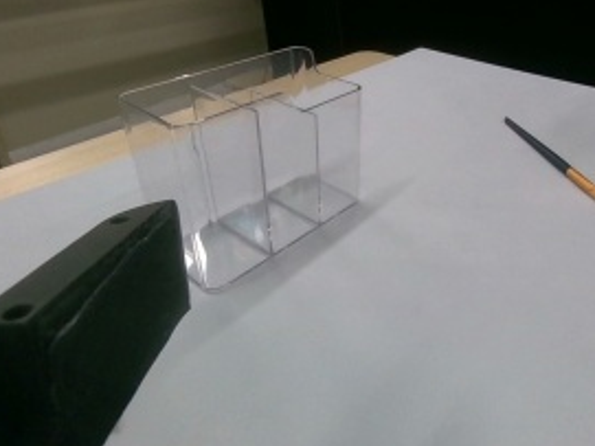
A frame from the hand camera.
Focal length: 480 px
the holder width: 0.130 m
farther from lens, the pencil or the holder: The pencil
